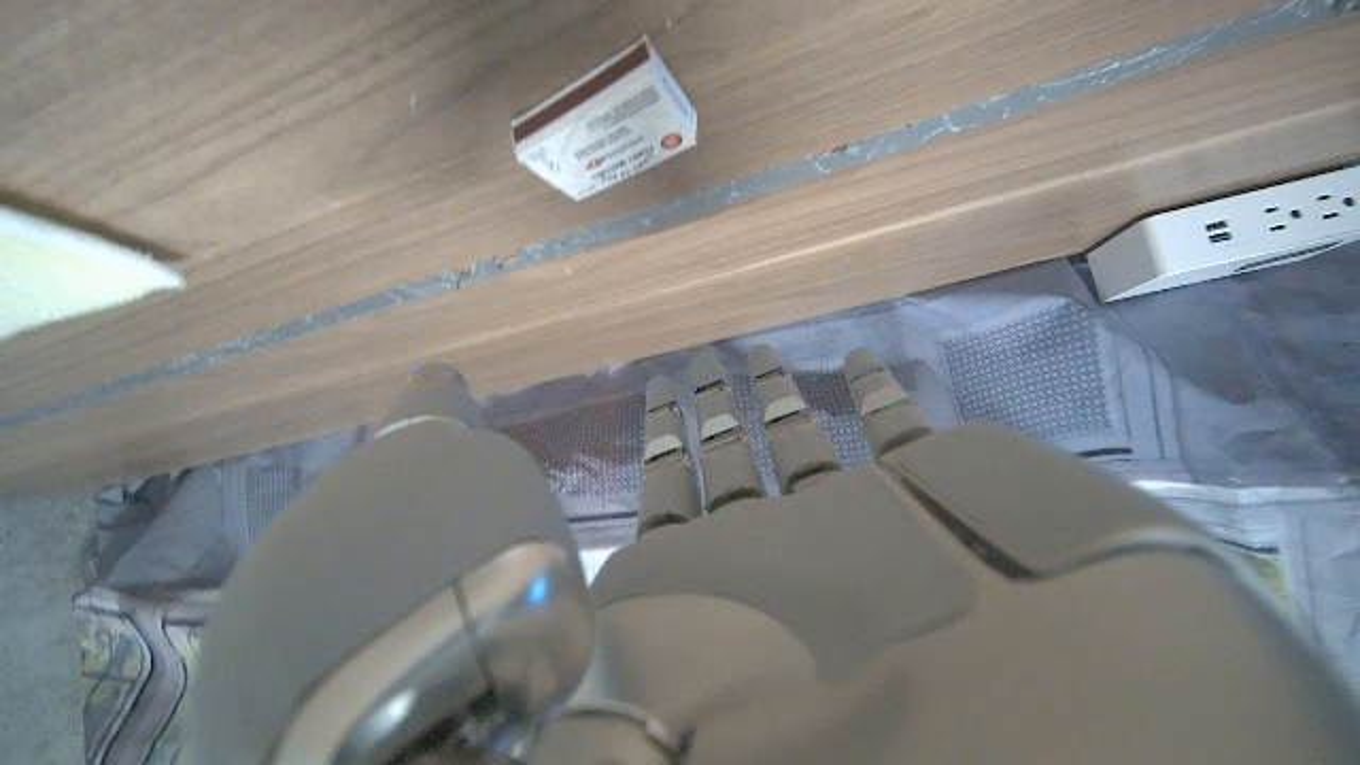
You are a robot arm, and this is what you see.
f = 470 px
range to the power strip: 34.4 cm
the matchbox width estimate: 3.7 cm
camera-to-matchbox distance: 15.4 cm
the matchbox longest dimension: 5.7 cm
